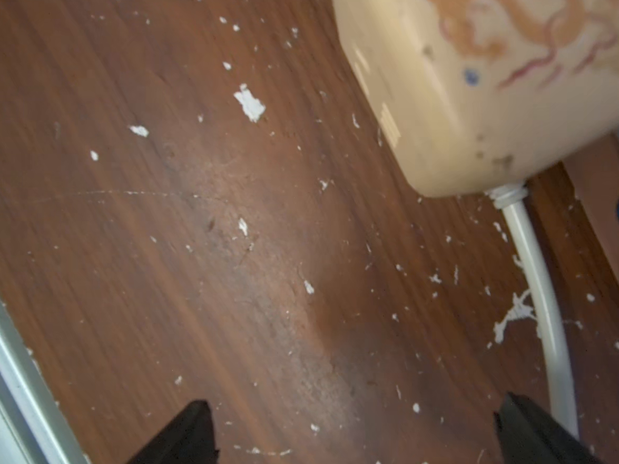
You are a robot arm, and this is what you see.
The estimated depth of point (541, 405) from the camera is 14 centimetres.
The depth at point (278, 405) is 16 centimetres.
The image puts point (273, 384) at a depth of 16 centimetres.
